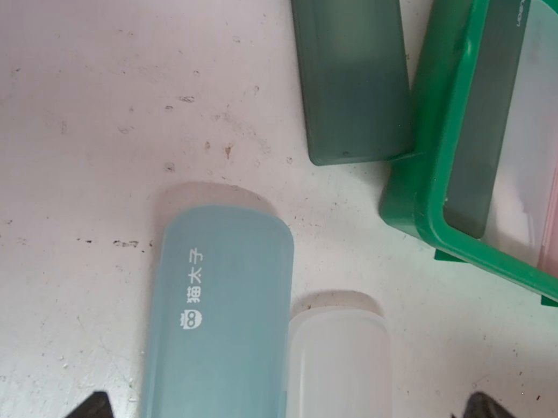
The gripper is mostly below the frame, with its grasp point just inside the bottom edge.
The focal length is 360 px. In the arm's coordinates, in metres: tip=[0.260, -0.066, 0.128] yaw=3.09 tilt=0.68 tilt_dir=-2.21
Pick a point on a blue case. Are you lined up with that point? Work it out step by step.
Blue case: at (221, 303)
Spot straight below the gripper: (207, 329)
Error right in the image ≈ 0.007 m
Error up in the image ≈ 0.011 m
Image right, in the arm's axes = (cos(yaw), sin(yaw)) = (cos(3.09), sin(3.09)) = (-0.999, 0.052)
Image up, in the arm's axes = (-sin(yaw), cos(yaw)) = (-0.052, -0.999)
Move = error right * image right + error up * image up = 0.007 * (-0.999, 0.052) + 0.011 * (-0.052, -0.999) = (-0.008, -0.011) m
Goal = tip + move = (0.260, -0.066) + (-0.008, -0.011) = (0.252, -0.077) m
Length of the move = sqrt((-0.008)^2 + (-0.011)^2) = 0.014 m
Lined up (within 0.02 m)? 0.014 < 0.02, so yes
